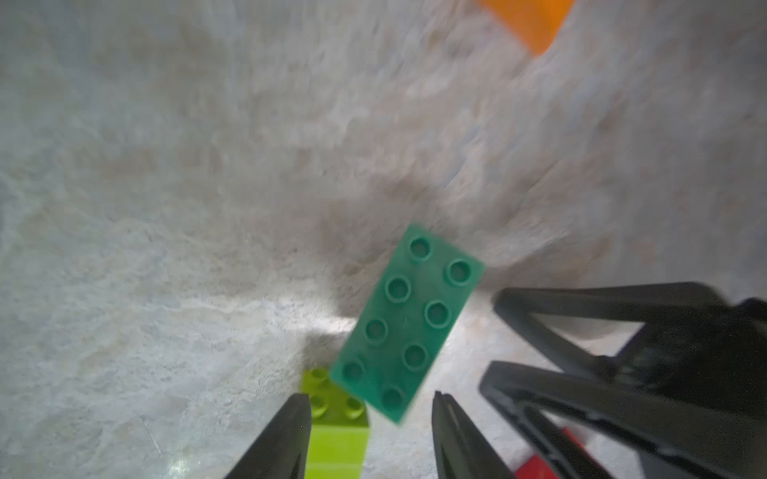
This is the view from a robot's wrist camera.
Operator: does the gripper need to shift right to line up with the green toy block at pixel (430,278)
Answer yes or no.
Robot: yes
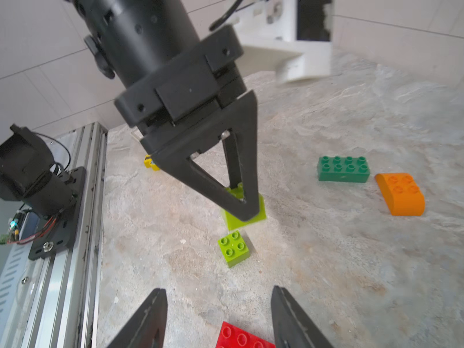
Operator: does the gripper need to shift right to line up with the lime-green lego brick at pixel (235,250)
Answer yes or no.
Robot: yes
